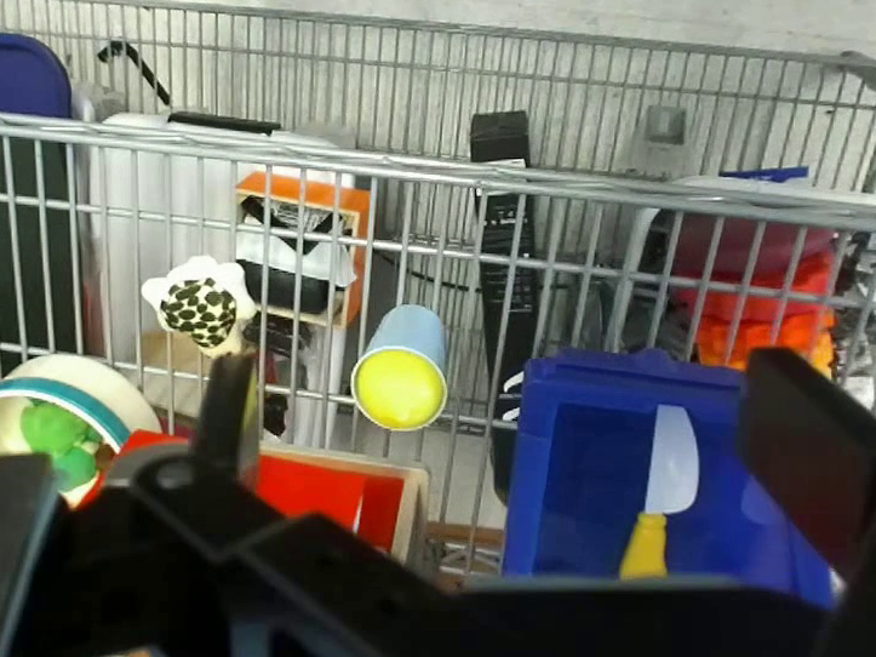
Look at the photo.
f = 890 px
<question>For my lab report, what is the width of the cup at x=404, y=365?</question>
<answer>0.045 m</answer>
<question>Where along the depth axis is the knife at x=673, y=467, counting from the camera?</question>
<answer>0.491 m</answer>
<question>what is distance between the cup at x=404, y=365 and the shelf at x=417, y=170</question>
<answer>0.113 m</answer>
